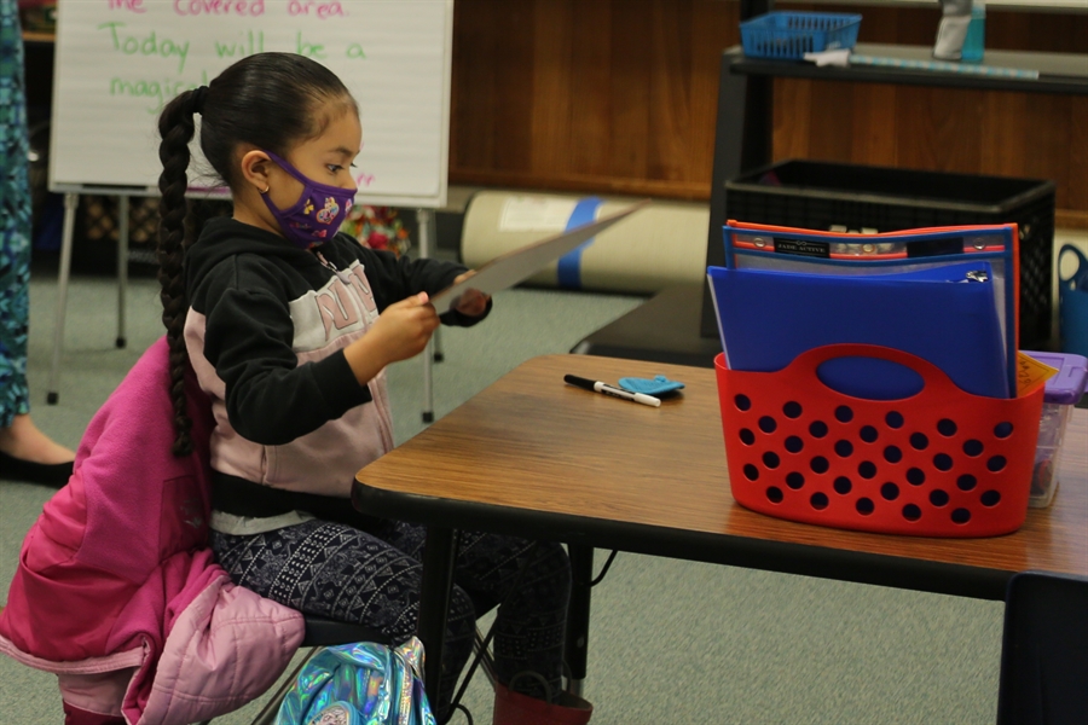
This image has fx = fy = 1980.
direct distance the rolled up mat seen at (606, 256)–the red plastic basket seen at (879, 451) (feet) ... 9.9
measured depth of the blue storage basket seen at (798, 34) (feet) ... 10.2
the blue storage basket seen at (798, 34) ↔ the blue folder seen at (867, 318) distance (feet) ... 4.8
